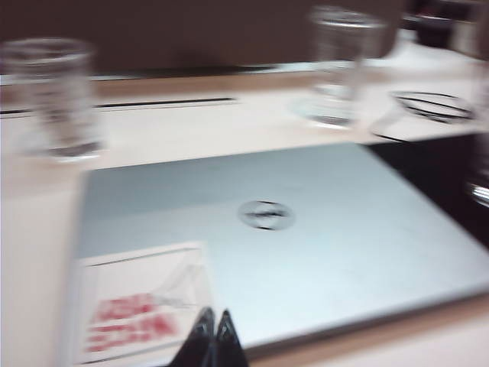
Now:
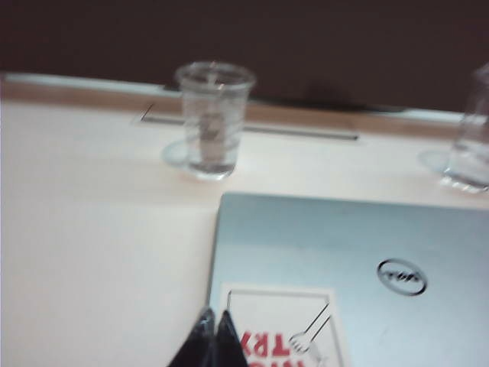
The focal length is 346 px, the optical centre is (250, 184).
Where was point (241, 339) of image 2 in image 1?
[97, 308]
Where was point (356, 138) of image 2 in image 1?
[232, 98]
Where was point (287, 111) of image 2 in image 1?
[162, 82]
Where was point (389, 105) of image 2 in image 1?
[261, 62]
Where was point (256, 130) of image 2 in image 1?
[127, 105]
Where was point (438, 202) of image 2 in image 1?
[305, 143]
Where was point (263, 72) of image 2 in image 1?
[125, 44]
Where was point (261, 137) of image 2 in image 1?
[133, 111]
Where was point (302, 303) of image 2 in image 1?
[164, 259]
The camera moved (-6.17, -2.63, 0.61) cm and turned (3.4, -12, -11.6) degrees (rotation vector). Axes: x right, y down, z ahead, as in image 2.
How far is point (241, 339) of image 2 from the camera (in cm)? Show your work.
Same point in image 1: (97, 308)
Lens distortion: small
With the camera's turn undone = (97, 308) rotated by (-3.4, 12, 11.6) degrees = (153, 297)
Disparity in x = 153 - 241 = -88 px
Pixels from centre = 153 - 250 = -97 px
Depth = (focal length * move right - pixels from centre * move ahead) / disparity = (346 * (-6.17) - (-97) * 0.61) / (-88) = (-2134.82 - (-59.17)) / (-88) = -2075.65 / (-88) = 23.6 cm
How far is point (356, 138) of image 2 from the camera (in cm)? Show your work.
Same point in image 1: (232, 98)
Lens distortion: small
With the camera's turn undone = (232, 98) rotated by (-3.4, 12, 11.6) degrees = (320, 124)
Disparity in x = 320 - 356 = -36 px
Pixels from centre = 320 - 250 = 70 px
Depth = (focal length * move right - pixels from centre * move ahead) / disparity = (346 * (-6.17) - 70 * 0.61) / (-36) = (-2134.82 - 42.7) / (-36) = -2177.52 / (-36) = 60.5 cm
